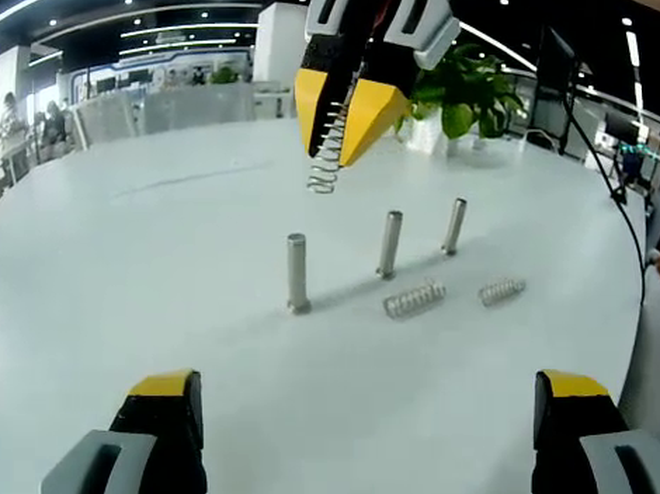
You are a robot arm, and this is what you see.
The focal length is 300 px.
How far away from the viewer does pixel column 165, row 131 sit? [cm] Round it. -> Maybe 90 centimetres.
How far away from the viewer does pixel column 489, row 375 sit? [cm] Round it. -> Maybe 16 centimetres.
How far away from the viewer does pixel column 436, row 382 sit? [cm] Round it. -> Maybe 16 centimetres.
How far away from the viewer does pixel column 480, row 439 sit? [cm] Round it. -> Maybe 12 centimetres.
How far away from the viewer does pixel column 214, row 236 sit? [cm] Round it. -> Maybe 29 centimetres.
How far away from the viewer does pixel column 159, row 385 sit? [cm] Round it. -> Maybe 8 centimetres.
